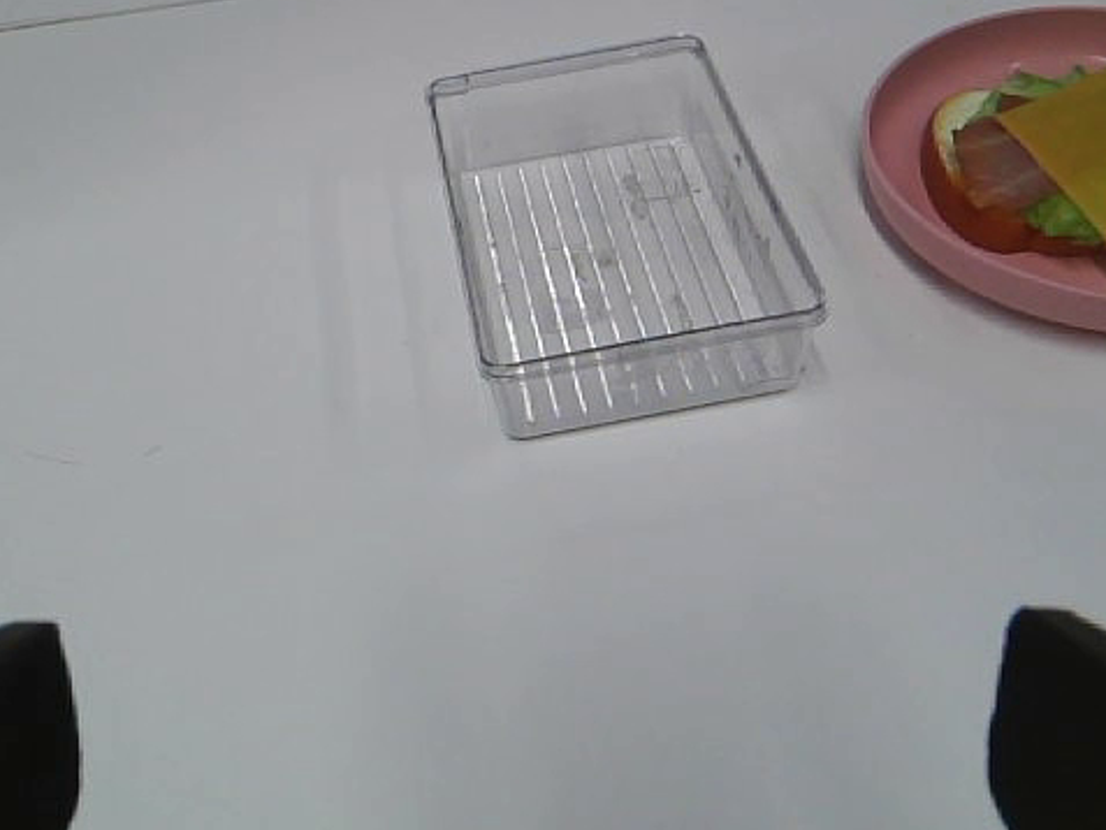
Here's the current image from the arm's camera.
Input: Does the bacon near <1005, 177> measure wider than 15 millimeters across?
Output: yes
